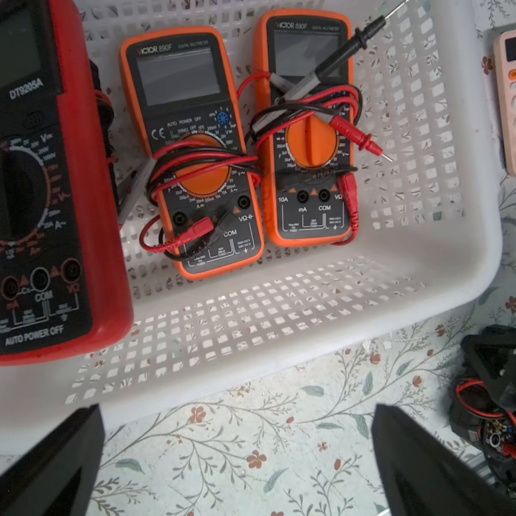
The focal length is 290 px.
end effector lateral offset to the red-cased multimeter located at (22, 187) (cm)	left 10.8
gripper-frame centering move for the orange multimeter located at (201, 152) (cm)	left 2.3, then up 5.7
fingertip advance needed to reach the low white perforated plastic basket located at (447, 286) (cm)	11.3
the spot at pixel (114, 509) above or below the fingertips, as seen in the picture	below
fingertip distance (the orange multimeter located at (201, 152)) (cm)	16.8
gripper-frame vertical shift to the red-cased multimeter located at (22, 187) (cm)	up 5.1
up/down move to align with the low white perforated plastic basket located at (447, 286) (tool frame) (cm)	down 2.2
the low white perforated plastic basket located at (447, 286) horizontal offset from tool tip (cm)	right 15.3
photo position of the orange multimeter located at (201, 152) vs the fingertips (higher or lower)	higher
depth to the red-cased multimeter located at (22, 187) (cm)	14.8
